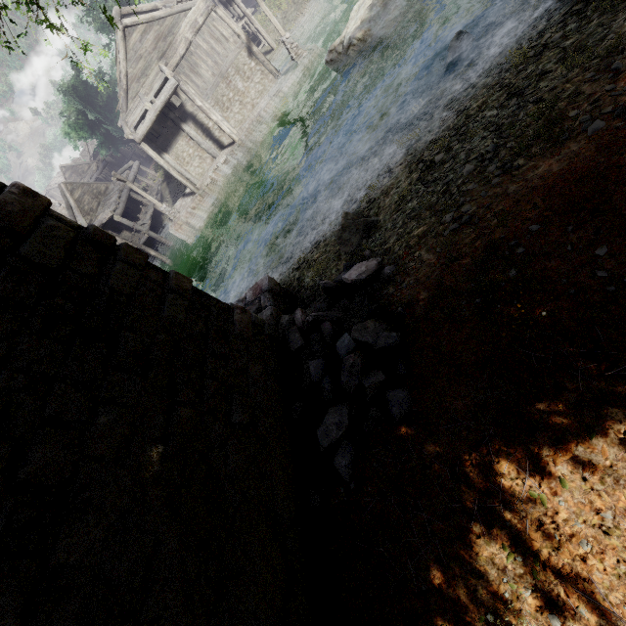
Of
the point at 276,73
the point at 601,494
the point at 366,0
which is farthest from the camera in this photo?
the point at 276,73

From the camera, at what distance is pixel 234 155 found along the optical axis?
22125 millimetres

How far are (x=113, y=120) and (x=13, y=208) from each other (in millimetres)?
45716

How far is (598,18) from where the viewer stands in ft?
19.3

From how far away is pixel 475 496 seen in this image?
3379mm

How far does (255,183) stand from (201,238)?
618cm

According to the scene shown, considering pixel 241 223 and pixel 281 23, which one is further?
pixel 281 23

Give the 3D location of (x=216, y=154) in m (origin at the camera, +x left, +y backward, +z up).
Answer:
(7.37, -23.94, 12.16)

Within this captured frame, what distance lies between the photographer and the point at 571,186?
4.16 meters

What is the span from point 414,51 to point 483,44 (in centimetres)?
483

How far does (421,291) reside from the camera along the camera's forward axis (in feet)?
17.5

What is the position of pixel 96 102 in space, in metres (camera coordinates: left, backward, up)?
(25.20, -36.41, 24.52)

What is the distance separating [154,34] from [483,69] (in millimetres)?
20988

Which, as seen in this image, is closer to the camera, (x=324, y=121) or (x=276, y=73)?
(x=324, y=121)

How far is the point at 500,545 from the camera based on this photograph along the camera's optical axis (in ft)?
10.1

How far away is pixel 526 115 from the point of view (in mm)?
5777

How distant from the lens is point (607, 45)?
17.0 feet

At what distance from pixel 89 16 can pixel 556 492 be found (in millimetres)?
48071

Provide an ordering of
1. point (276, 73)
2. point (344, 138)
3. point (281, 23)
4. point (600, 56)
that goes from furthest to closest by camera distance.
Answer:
point (281, 23)
point (276, 73)
point (344, 138)
point (600, 56)

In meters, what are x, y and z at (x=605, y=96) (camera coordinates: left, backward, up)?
(-4.35, -4.65, 3.22)

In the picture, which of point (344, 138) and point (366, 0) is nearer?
point (344, 138)

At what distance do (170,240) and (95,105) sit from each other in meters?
23.2

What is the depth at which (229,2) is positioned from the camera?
2470 cm
